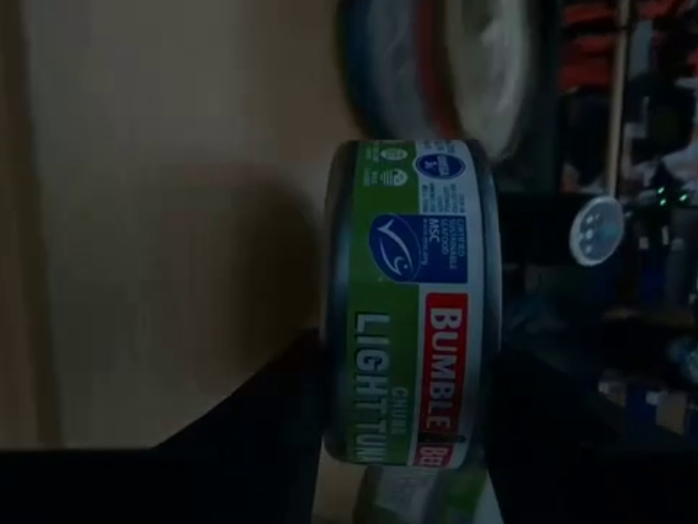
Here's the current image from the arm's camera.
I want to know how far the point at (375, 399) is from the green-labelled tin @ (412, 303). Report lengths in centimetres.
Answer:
2.0 cm.
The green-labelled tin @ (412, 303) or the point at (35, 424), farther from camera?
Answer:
The point at (35, 424).
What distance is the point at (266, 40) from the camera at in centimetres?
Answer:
32.4 cm.
